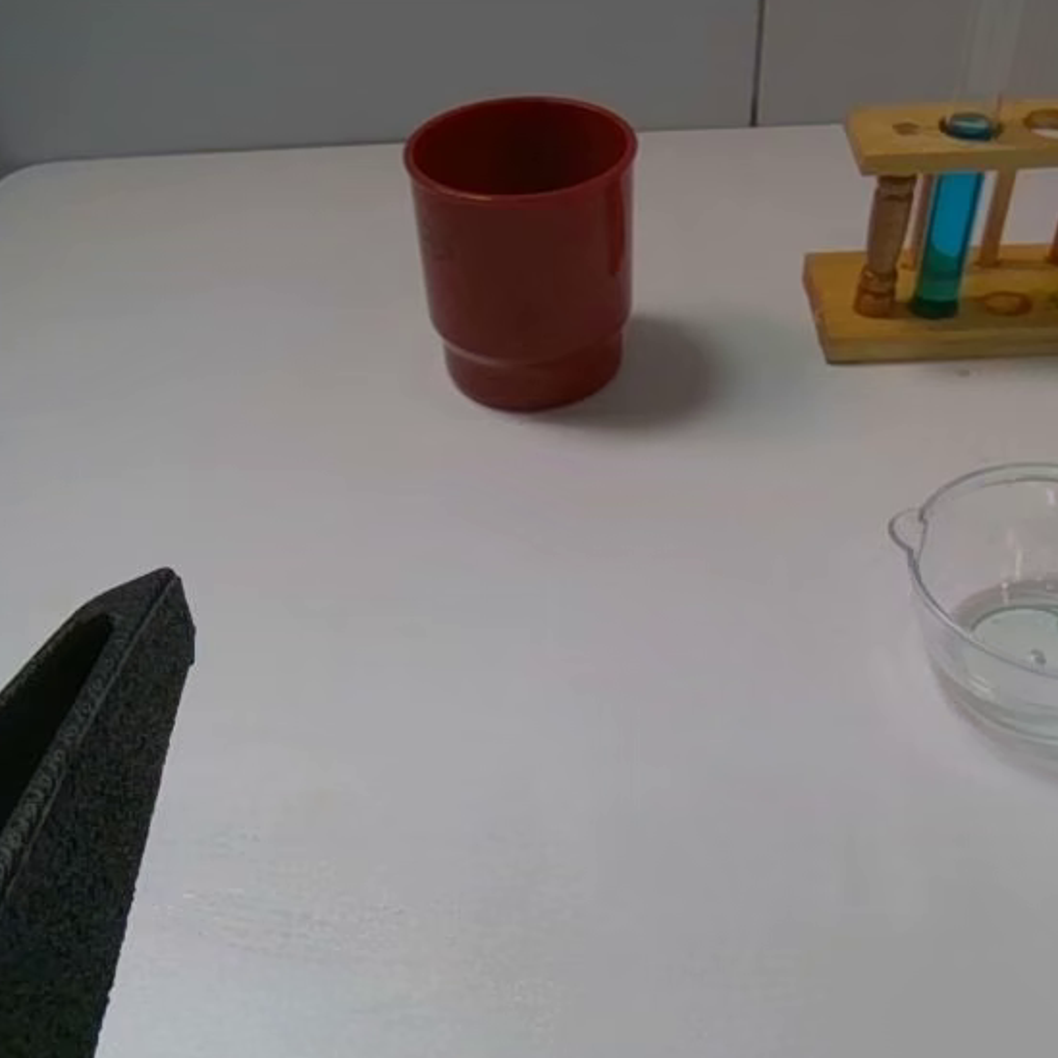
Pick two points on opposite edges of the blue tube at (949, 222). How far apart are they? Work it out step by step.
Actual size ≈ 5.7 cm
Edges: (931, 317), (960, 171)
Size in pixels = √((960 − 931)² + (317 − 171)²) = 149 px
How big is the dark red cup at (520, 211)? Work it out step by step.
Actual size ≈ 11.6 cm
Edges: (520, 97), (520, 409)
Size in pixels = 409 − 97 = 312 px
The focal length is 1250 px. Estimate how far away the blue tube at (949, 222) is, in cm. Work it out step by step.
Distance from the camera = focal length × actual size ÷ size in pixels = 1250 × 5.7 ÷ 149 = 47.8 cm
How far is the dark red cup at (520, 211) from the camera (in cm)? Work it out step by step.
Distance from the camera = focal length × actual size ÷ size in pixels = 1250 × 11.6 ÷ 312 = 46.5 cm
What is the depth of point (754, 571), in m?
0.409
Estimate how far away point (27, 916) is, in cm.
8.6
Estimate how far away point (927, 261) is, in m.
0.473
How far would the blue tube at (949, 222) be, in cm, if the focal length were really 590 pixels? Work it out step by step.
Distance from the camera = focal length × actual size ÷ size in pixels = 590 × 5.7 ÷ 149 = 22.6 cm
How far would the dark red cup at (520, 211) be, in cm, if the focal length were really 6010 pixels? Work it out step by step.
Distance from the camera = focal length × actual size ÷ size in pixels = 6010 × 11.6 ÷ 312 = 223.4 cm
